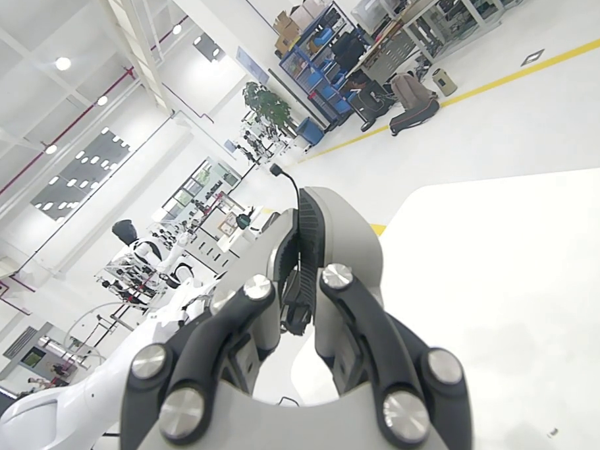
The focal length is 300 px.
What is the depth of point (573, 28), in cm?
205.3
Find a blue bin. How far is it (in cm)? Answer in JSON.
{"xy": [307, 128], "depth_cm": 557.0}
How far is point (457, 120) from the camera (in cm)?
239.0
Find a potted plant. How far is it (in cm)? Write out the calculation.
Location: (263, 101)
Endpoints: (244, 87), (293, 123)
Size in the image = √((293 - 244)² + (123 - 87)²) = 61 px
Real size ≈ 117.3 cm
Distance = focal length × real size / size in the image = 300 × 117.3 / 61 = 576.9 cm
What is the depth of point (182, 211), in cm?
695.8
